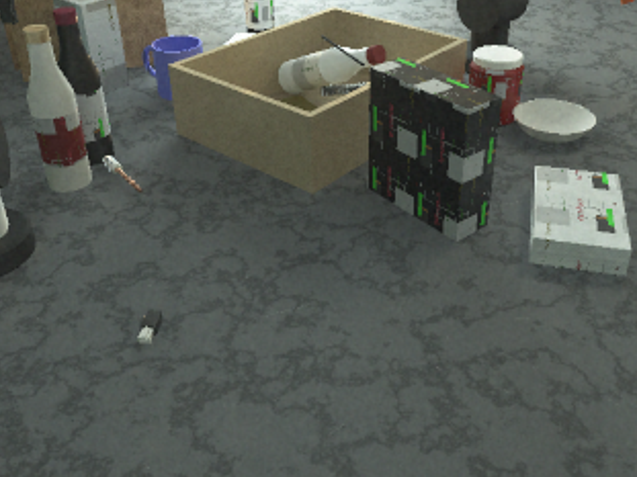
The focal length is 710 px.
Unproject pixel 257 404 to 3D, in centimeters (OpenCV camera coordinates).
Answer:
(-5.7, 15.7, 69.7)

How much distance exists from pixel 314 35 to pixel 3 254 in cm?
71.1

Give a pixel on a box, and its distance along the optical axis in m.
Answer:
[99, 33], 1.257 m

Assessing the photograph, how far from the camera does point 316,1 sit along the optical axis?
1784 millimetres

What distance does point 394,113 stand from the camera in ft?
2.97

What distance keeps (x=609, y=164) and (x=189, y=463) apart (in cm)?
75.7

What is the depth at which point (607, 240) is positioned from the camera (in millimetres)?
832

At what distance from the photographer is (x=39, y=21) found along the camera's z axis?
4.321 ft

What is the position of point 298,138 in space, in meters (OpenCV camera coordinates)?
(-0.027, -0.140, 0.975)

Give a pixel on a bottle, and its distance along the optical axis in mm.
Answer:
(326,68), 1163 mm

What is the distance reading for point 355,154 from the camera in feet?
3.45

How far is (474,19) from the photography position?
1308mm

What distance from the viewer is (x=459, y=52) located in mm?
1176

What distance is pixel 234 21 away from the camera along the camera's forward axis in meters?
1.66
